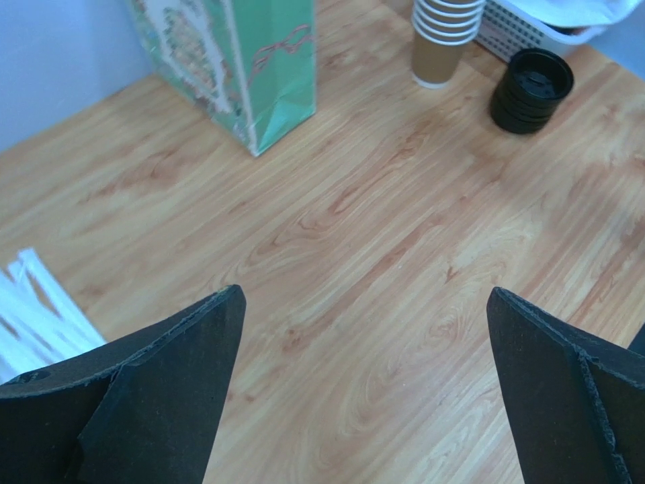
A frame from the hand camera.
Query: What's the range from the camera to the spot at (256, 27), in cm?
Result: 44.0 cm
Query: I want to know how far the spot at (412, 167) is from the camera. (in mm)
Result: 578 mm
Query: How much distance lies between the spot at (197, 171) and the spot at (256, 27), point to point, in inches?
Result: 8.0 in
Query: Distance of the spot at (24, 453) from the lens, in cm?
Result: 6.0 cm
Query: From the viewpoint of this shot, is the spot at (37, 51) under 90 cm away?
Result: yes
